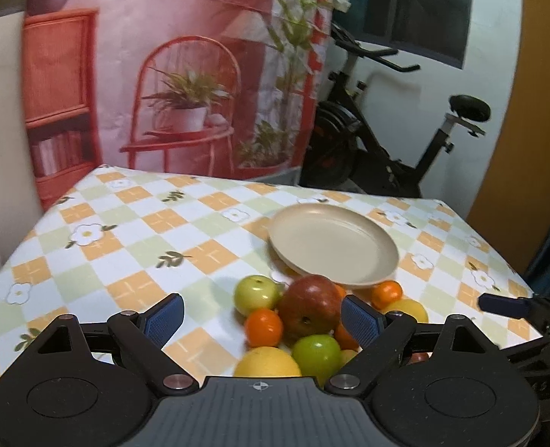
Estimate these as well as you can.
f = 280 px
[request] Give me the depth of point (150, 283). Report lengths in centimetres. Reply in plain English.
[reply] It's 30.8 cm away.
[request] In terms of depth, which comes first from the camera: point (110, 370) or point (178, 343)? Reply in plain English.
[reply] It looks like point (110, 370) is nearer.
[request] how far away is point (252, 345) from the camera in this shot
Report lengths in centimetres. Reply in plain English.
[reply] Its depth is about 24.5 cm.
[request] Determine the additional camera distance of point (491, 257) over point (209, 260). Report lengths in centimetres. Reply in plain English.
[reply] by 12.1 cm
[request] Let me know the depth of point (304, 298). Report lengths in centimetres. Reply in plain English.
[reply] Roughly 25.3 cm.
